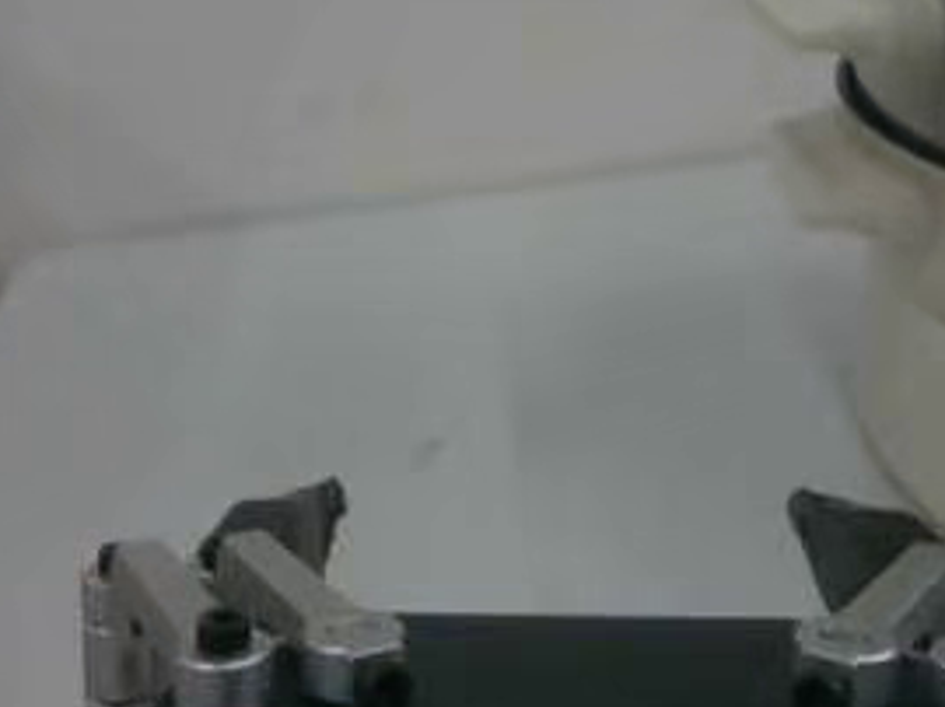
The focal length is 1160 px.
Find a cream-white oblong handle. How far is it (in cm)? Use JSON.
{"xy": [845, 183], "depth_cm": 37.8}
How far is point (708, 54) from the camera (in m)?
0.71
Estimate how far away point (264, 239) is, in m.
0.69
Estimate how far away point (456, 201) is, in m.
0.71
